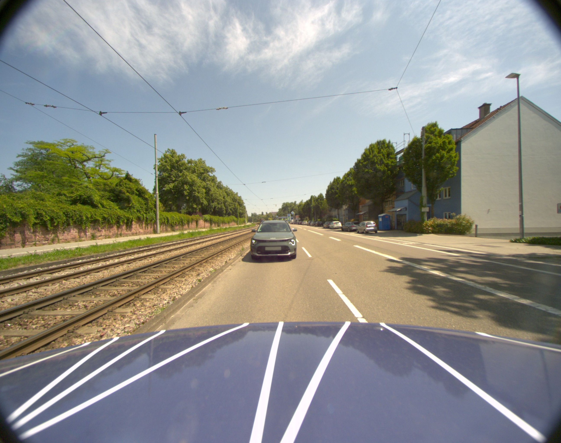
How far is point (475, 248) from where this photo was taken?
1113 cm

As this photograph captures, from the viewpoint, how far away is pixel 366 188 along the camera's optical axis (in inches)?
1141

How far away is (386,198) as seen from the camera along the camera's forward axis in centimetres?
3030

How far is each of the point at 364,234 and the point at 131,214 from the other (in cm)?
2491

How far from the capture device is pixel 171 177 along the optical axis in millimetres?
38023

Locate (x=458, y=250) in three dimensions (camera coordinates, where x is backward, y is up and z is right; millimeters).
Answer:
(-10661, -1457, 9585)

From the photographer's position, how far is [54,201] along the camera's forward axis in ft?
45.5

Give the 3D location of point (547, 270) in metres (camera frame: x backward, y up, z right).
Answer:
(-6.32, -1.51, 8.54)

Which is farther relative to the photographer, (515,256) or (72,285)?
(515,256)

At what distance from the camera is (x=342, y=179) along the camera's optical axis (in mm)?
41394

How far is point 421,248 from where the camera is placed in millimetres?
11119

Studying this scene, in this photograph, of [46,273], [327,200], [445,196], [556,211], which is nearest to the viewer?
[46,273]

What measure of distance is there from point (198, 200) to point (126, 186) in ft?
63.0

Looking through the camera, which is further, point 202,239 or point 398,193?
point 398,193

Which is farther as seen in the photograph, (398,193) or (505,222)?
(398,193)

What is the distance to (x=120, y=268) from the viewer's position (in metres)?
7.48

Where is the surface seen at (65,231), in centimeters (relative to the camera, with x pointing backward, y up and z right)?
(-1319, -53, -1448)

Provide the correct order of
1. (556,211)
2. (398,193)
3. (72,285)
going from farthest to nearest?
(398,193), (556,211), (72,285)

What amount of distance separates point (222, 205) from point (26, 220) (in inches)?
1946

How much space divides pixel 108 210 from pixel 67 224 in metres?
3.89

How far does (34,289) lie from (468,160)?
29.6 metres

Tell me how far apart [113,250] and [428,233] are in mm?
24684

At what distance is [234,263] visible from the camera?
770cm
